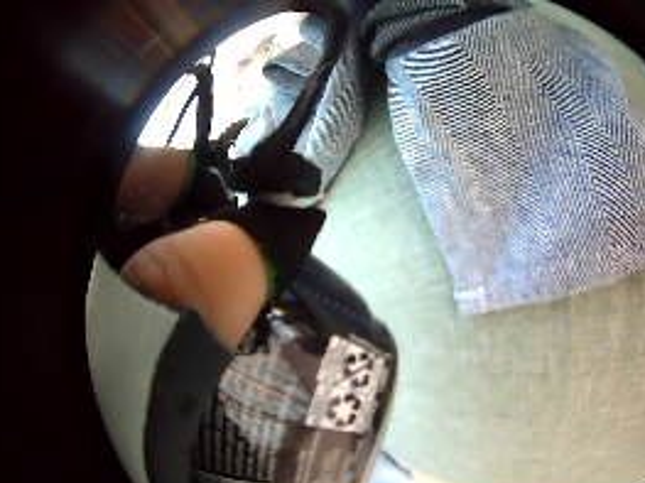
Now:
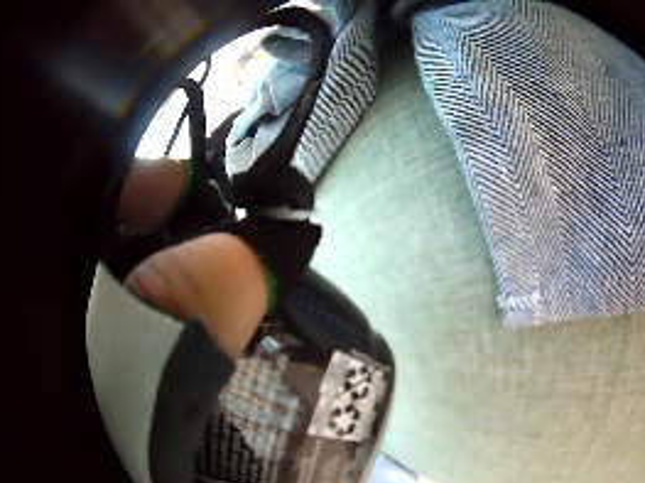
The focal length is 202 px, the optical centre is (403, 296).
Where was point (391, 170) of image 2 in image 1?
[375, 196]
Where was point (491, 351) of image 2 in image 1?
[454, 337]
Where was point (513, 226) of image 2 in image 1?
[459, 238]
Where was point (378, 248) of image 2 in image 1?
[366, 258]
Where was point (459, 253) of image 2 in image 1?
[426, 260]
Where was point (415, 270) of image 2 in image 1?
[393, 275]
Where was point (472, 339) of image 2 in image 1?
[439, 328]
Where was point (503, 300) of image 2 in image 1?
[457, 294]
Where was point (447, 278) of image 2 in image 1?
[417, 279]
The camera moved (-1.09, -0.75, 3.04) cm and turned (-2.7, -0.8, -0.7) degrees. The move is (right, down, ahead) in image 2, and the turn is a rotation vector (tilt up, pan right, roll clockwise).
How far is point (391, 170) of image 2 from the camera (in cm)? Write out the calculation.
In image 1: (375, 196)
Lens distortion: too large to triangulate
Depth ≈ 9.5 cm
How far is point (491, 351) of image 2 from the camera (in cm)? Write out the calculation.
In image 1: (454, 337)
Lens distortion: too large to triangulate
Depth ≈ 9.3 cm
